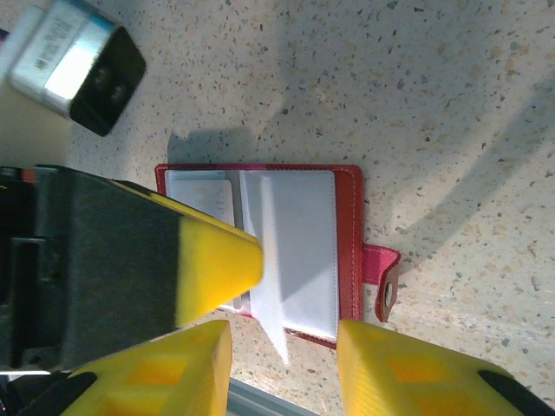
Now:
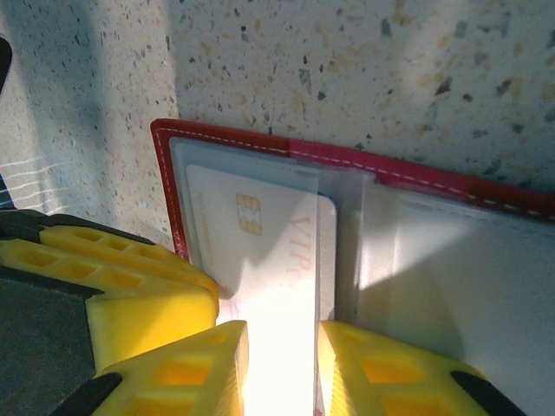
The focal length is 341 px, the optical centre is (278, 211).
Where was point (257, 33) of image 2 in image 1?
[203, 125]
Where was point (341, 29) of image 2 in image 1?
[230, 123]
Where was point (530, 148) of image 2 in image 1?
[280, 151]
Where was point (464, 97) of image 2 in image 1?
[264, 139]
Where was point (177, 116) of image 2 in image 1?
[167, 163]
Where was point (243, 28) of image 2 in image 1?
[198, 124]
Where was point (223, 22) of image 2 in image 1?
[190, 122]
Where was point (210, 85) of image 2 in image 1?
[184, 146]
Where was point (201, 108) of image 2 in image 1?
[180, 157]
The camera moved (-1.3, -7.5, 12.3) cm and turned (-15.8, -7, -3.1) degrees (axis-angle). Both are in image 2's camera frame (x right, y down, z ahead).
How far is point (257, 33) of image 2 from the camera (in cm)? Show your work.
Match in image 1: (203, 125)
Lens distortion: small
Corrected for the turn = (203, 125) rotated by (15.8, 7, 3.1) degrees = (248, 14)
Disparity in y = 14 - 33 = -19 px
Pixels from centre = 14 - 211 = -197 px
Depth = (focal length * move down - pixels from centre * move ahead) / disparity = (341 * (-7.5) - (-197) * 12.3) / (-19) = (-2557.5 - (-2423.1)) / (-19) = -134.4 / (-19) = 7.1 cm
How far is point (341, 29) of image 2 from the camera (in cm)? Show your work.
Match in image 1: (230, 123)
Lens distortion: small
Corrected for the turn = (230, 123) rotated by (15.8, 7, 3.1) degrees = (277, 12)
Disparity in x = 277 - 341 = -64 px
Pixels from centre = 277 - 278 = -1 px
Depth = (focal length * move right - pixels from centre * move ahead) / disparity = (341 * (-1.3) - (-1) * 12.3) / (-64) = (-443.3 - (-12.3)) / (-64) = -431 / (-64) = 6.7 cm
